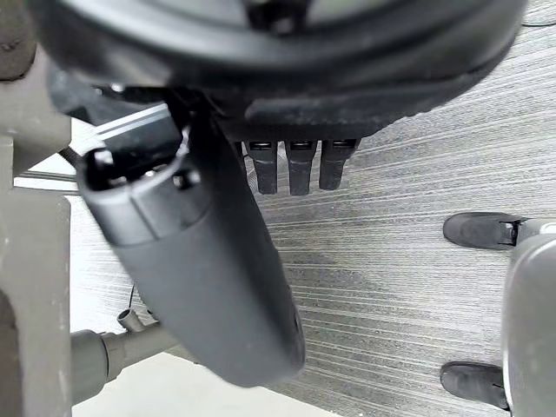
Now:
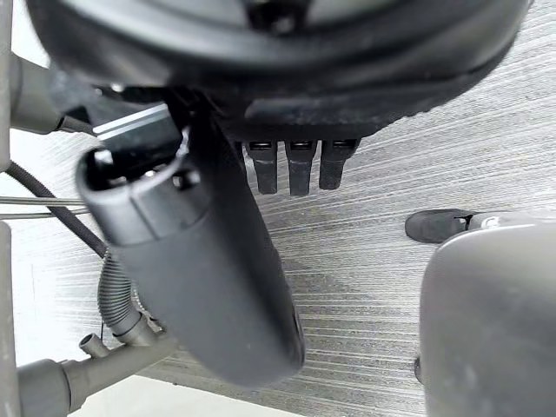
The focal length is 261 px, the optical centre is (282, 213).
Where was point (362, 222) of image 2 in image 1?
[396, 220]
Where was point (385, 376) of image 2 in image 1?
[408, 379]
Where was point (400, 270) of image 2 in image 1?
[433, 273]
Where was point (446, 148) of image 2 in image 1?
[496, 147]
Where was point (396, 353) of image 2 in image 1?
[422, 357]
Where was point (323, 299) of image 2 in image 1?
[348, 295]
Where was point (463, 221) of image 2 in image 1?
[509, 226]
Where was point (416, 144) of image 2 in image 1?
[462, 141]
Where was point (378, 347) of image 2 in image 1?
[403, 349]
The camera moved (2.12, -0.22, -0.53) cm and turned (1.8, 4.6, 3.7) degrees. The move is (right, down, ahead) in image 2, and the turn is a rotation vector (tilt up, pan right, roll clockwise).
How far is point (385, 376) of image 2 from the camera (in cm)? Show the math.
Match in image 1: (408, 379)
Lens distortion: small
With the camera's turn undone = (408, 379) rotated by (-1.8, -4.6, -3.7) degrees = (396, 377)
Shift in x = 396 − 385 = 11 px
Pixels from centre = 396 − 282 = 114 px
Depth = (focal length × move right − pixels from centre × move ahead) / shift = (261 × 2.12 − 114 × (-0.53)) / 11 = (553.32 − (-60.42)) / 11 = 613.74 / 11 = 55.8 cm
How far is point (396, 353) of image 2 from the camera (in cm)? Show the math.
Match in image 1: (422, 357)
Lens distortion: small
With the camera's turn undone = (422, 357) rotated by (-1.8, -4.6, -3.7) degrees = (407, 353)
Shift in x = 407 − 396 = 11 px
Pixels from centre = 407 − 282 = 125 px
Depth = (focal length × move right − pixels from centre × move ahead) / shift = (261 × 2.12 − 125 × (-0.53)) / 11 = (553.32 − (-66.25)) / 11 = 619.57 / 11 = 56.3 cm
